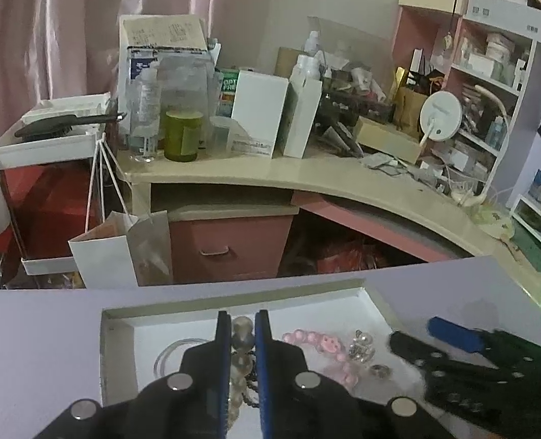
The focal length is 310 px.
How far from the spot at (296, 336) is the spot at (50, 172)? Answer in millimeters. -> 607 millimeters
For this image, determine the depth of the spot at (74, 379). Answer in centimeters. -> 20.1 centimeters
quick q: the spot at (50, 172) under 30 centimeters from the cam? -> no
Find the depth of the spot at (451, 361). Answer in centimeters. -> 16.5 centimeters
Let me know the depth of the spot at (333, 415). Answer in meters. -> 0.065 meters
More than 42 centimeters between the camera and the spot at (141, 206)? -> yes
